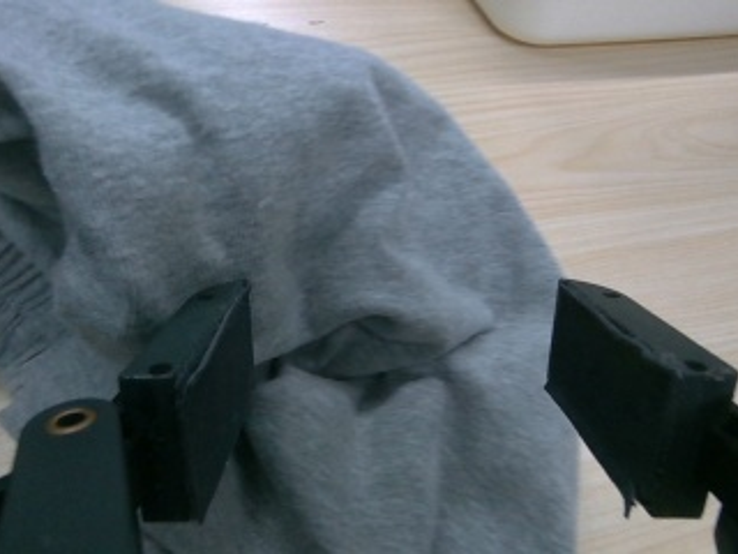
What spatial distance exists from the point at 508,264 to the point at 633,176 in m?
0.142

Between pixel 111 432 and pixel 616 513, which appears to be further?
pixel 616 513

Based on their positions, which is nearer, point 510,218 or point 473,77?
point 510,218

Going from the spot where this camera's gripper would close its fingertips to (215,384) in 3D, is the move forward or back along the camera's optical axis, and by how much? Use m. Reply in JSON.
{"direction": "back", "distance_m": 0.036}

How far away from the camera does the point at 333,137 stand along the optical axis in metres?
0.099

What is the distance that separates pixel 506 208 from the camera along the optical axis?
157mm

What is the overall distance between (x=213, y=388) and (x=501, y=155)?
21.6 cm

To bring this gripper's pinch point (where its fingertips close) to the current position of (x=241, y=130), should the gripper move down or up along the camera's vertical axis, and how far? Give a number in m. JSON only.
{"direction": "up", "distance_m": 0.034}

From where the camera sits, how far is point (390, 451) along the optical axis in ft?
0.416

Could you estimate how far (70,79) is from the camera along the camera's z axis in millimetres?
89

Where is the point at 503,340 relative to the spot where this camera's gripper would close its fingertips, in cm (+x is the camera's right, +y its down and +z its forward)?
(3.2, 1.2, 3.7)

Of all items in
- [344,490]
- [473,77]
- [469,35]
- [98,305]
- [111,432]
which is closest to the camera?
[111,432]

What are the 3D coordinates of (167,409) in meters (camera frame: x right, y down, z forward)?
(-0.027, 0.018, 0.066)

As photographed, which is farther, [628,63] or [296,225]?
[628,63]

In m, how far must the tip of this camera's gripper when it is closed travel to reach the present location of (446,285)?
0.033

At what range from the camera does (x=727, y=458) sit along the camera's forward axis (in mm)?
66

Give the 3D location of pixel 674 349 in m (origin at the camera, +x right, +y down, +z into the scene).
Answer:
(0.045, 0.011, 0.073)

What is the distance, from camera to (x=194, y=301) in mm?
90

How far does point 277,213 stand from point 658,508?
7.9 cm

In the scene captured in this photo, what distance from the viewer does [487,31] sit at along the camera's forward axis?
33.0 centimetres

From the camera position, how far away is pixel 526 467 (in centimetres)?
11.9

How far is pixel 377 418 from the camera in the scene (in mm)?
135

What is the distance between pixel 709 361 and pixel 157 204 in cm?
8.8

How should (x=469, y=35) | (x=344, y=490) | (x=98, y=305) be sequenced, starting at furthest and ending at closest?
(x=469, y=35)
(x=344, y=490)
(x=98, y=305)

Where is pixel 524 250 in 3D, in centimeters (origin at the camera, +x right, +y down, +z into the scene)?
(4.9, -0.8, 15.9)

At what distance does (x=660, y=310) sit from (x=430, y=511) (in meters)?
0.145

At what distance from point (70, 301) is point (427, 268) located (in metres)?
0.085
